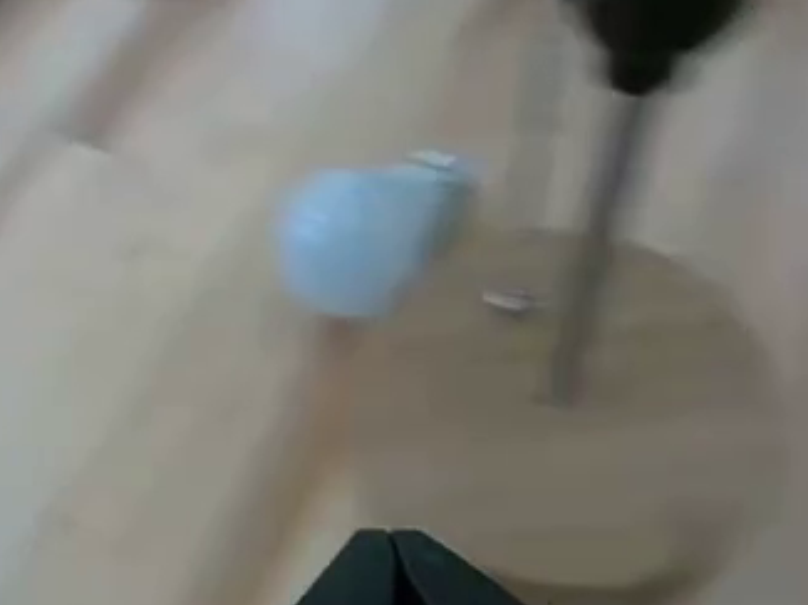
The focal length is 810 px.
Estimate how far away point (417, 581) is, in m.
0.086
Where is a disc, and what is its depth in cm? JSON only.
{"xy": [583, 430], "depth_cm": 25.9}
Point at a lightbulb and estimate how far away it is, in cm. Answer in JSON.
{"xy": [360, 231], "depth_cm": 29.4}
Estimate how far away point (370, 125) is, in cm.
39.5
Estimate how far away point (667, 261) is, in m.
0.290
